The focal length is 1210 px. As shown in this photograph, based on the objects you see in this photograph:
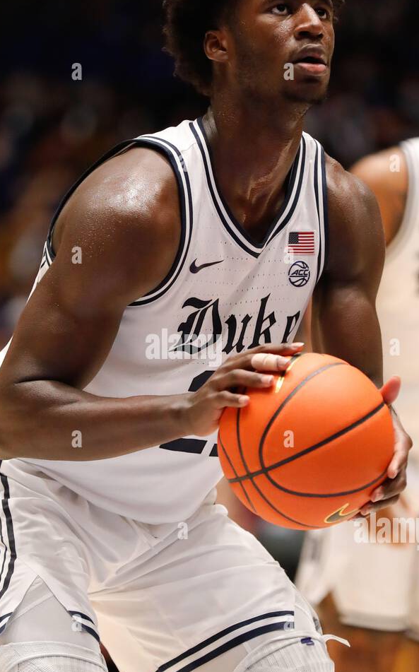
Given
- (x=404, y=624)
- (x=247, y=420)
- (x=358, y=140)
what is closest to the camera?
(x=247, y=420)

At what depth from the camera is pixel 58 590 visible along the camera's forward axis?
2673 millimetres

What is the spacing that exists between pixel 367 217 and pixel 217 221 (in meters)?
0.43

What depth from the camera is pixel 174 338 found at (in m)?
2.86

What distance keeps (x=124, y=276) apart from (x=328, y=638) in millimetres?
1058

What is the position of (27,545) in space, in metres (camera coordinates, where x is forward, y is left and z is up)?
(2.73, 0.41, -0.48)

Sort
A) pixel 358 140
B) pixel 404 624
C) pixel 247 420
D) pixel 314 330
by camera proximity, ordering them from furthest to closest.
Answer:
pixel 358 140 → pixel 404 624 → pixel 314 330 → pixel 247 420

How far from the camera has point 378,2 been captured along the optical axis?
7.10 metres

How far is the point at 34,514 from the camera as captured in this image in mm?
2807

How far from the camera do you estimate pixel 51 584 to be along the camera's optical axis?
2.67m

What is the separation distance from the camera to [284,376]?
2.57 meters

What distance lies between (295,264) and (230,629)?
0.89m

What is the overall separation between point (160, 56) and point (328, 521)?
511cm

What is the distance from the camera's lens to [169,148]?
2849 millimetres

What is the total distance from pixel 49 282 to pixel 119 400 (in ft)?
1.03

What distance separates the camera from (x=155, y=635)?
9.59 feet

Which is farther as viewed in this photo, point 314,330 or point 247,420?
point 314,330

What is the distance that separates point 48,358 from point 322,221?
0.78 meters

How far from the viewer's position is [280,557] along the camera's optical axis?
4.81m

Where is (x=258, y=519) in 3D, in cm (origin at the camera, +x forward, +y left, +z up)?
(510, -21, -78)

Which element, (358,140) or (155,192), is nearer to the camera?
(155,192)

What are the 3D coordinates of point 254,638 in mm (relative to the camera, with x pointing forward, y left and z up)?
(2783, -103, -701)

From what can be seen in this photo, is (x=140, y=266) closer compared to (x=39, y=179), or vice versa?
(x=140, y=266)
